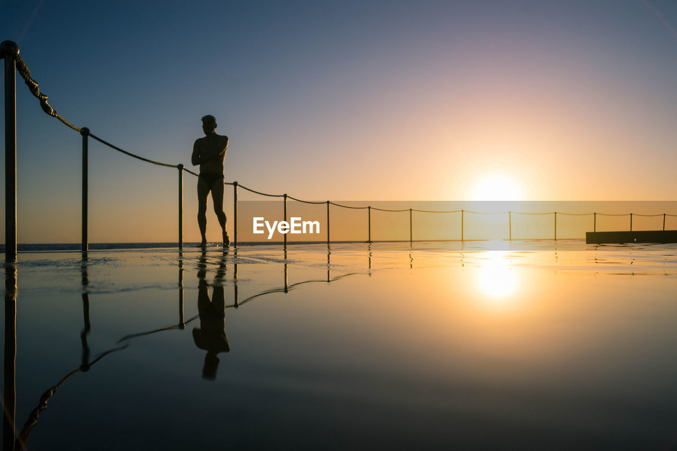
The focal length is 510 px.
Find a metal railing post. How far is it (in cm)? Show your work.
Location: (85, 189)
Endpoints: (85, 127), (85, 255)
Apparent size = 255 − 127 = 128 px
Actual size ≈ 116.4 cm
Distance = focal length × actual size / apparent size = 510 × 116.4 / 128 = 463.8 cm
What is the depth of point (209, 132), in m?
5.83
